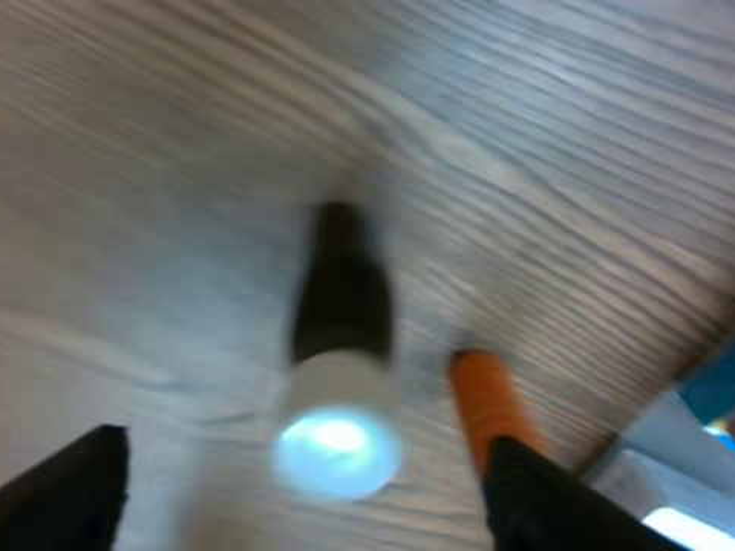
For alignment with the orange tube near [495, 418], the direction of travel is right.
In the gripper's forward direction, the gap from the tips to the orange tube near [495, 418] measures 7.4 cm.
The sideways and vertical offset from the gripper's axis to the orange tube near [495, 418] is 7.3 cm to the right and 5.9 cm down.
